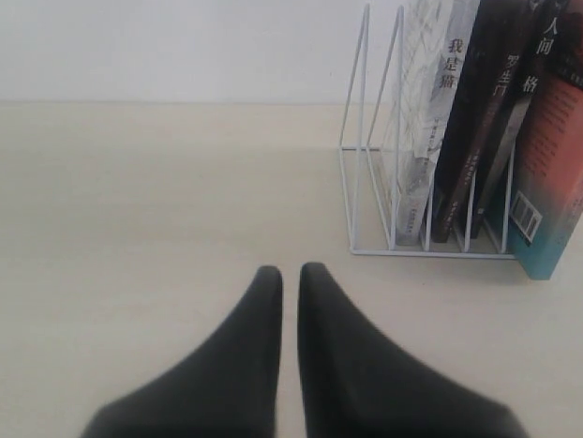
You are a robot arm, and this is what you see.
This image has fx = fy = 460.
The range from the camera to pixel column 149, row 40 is 61.5 centimetres.
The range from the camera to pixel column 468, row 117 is 36.1 centimetres.
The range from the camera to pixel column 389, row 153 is 50.3 centimetres.
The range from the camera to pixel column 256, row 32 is 61.0 centimetres.
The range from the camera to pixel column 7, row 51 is 62.1 centimetres.
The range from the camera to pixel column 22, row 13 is 59.3 centimetres.
